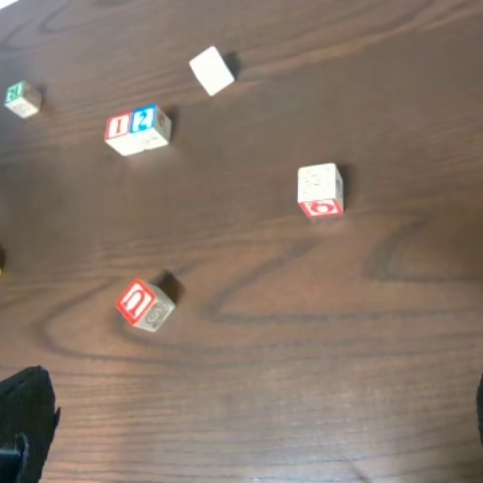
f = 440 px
How far does the TCP still need to travel forward to reach the level of the plain pale cube located at (x=213, y=74)? Measure in cm.
39.6 cm

What translation, sideways and vertical only, points the jaws at the plain pale cube located at (x=213, y=74)? Measure in cm.
left: 4.8 cm, up: 4.1 cm

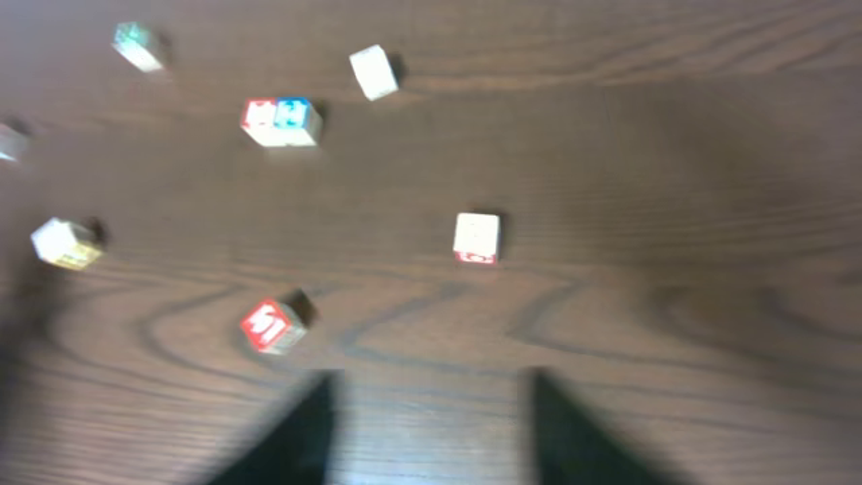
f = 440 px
How far does the TCP still need to travel forward to reach the level of the plain pale cube located at (x=375, y=76)? Measure in cm.
35.6 cm

What translation, sideways and vertical only, points the jaws at the plain pale cube located at (x=375, y=76)? Measure in cm.
left: 5.0 cm, up: 4.2 cm

